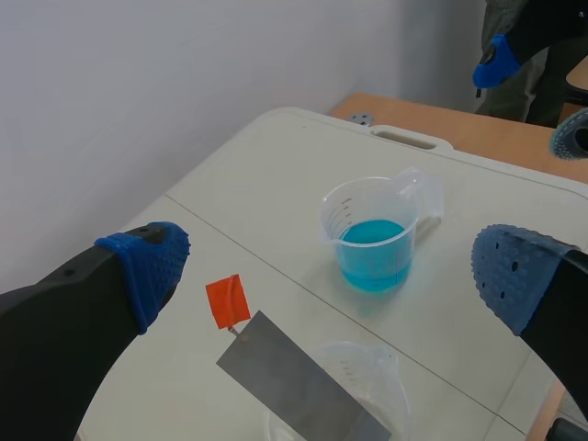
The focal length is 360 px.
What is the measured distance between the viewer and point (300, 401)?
24.9 cm

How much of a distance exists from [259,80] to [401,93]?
647 mm

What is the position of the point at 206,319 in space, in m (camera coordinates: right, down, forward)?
(-0.101, 0.102, 0.401)

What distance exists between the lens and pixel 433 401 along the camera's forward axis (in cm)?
28.8

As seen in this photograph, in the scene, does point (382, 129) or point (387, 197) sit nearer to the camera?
point (387, 197)

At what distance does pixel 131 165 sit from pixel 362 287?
0.515 m

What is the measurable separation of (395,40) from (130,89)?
0.853m

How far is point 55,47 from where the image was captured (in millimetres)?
528

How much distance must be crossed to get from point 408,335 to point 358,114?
787 mm

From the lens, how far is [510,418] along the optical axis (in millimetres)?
267

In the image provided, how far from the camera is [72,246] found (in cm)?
64.2

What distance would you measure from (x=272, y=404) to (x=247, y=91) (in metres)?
0.704

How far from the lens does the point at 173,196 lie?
57.1 cm

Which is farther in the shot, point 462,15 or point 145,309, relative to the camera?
point 462,15

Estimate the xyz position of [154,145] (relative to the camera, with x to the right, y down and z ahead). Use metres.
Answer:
(-0.272, -0.157, 0.688)

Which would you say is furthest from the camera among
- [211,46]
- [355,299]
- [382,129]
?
[211,46]

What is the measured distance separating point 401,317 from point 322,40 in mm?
790

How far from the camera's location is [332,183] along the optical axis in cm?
49.4

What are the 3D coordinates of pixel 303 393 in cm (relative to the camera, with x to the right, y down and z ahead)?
(0.4, 11.5, 25.0)

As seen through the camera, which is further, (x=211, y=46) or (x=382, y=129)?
(x=211, y=46)

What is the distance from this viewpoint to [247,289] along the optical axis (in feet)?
1.354

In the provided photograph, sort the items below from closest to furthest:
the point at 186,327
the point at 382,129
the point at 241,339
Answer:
the point at 241,339 < the point at 186,327 < the point at 382,129

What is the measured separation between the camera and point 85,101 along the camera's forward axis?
579mm
